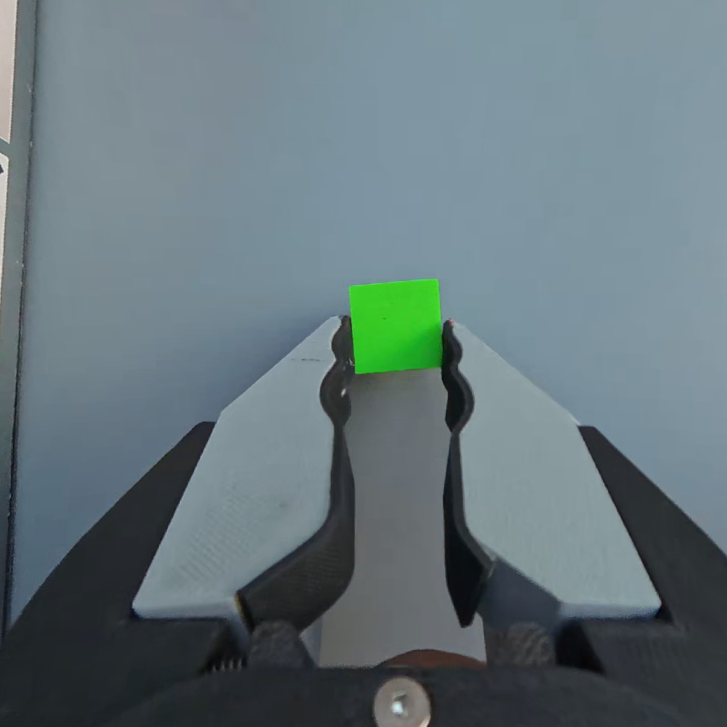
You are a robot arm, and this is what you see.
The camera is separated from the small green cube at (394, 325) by 0.136 meters.
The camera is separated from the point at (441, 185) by 0.175 meters.
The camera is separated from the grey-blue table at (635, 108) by 0.170 meters.
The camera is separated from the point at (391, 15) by 0.178 meters.
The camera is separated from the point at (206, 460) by 0.088 meters.
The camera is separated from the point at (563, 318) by 0.170 meters.
